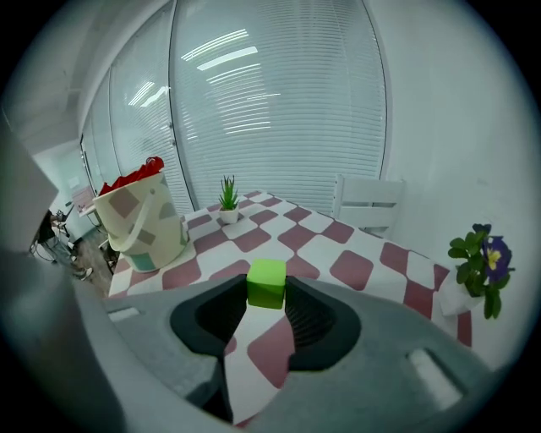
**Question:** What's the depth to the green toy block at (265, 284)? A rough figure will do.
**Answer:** 10cm

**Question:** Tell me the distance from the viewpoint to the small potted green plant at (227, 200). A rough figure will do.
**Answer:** 36cm

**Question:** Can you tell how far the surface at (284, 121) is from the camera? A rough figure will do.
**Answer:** 48cm

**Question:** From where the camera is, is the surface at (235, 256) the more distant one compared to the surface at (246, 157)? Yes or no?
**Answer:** no

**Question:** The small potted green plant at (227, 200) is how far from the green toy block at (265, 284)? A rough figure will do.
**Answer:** 30cm

